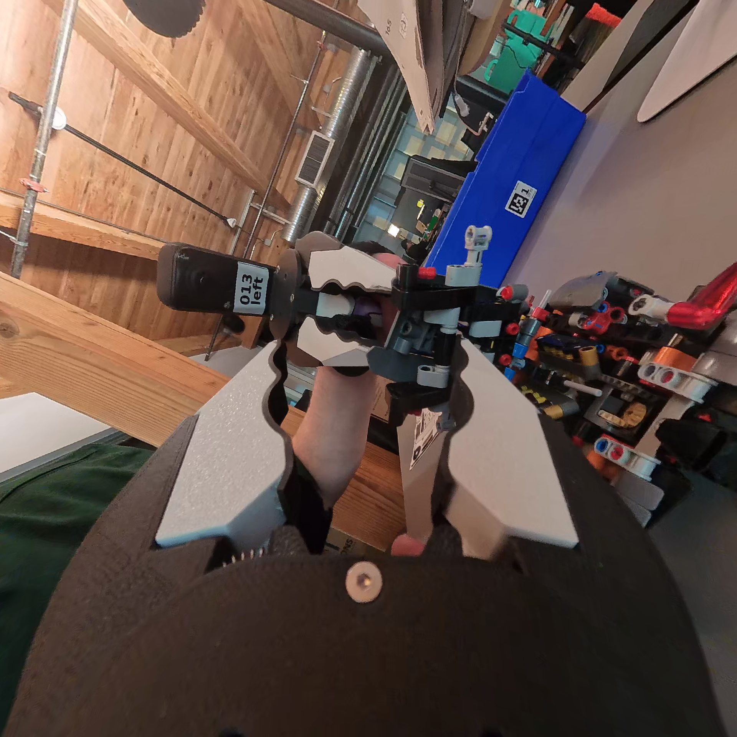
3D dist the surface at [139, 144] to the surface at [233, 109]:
136 cm
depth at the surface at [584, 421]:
15 cm
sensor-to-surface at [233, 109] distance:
351 cm
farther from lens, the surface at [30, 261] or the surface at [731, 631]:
the surface at [30, 261]
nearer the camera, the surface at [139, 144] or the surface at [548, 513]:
the surface at [548, 513]
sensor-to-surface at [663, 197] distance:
20 cm
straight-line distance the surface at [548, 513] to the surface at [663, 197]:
26 cm
